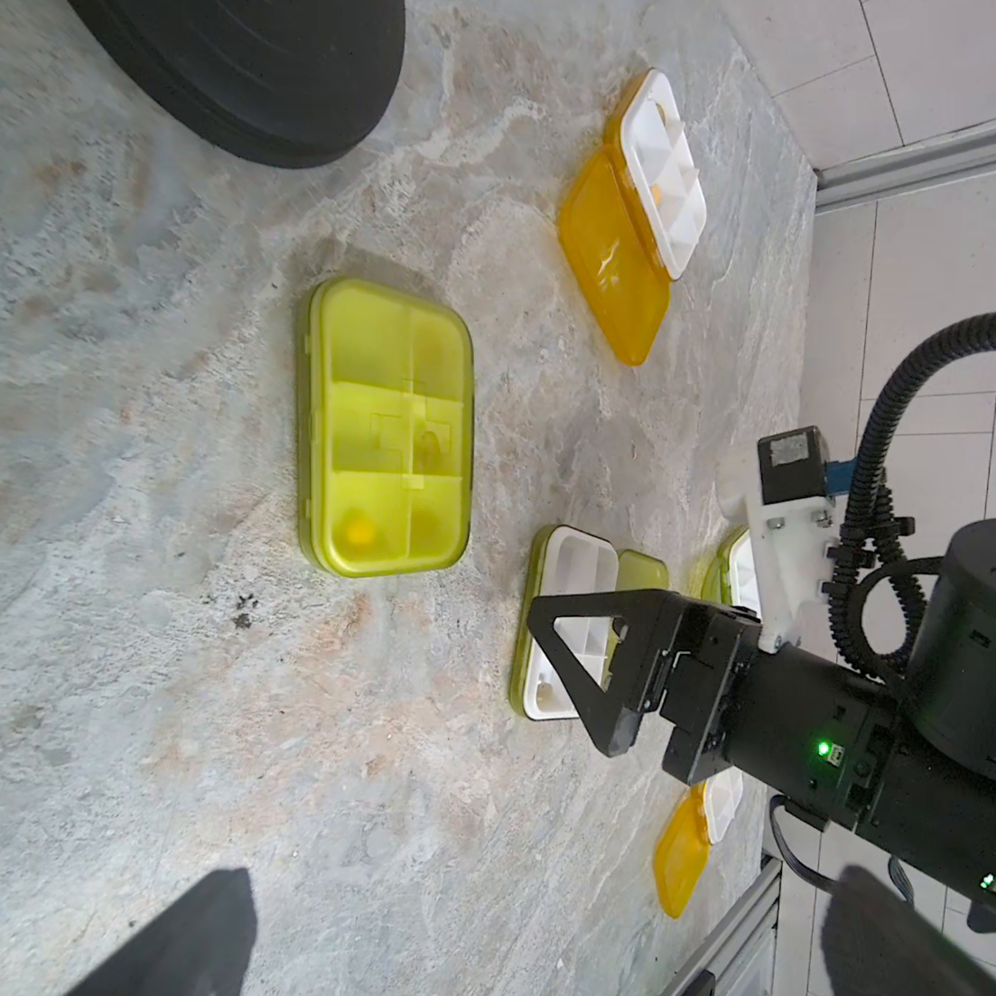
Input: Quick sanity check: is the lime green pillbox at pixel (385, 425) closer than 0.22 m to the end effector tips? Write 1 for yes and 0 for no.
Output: 1
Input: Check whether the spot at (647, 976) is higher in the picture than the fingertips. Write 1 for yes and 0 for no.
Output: 0
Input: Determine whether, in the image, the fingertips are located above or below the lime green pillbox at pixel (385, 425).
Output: below
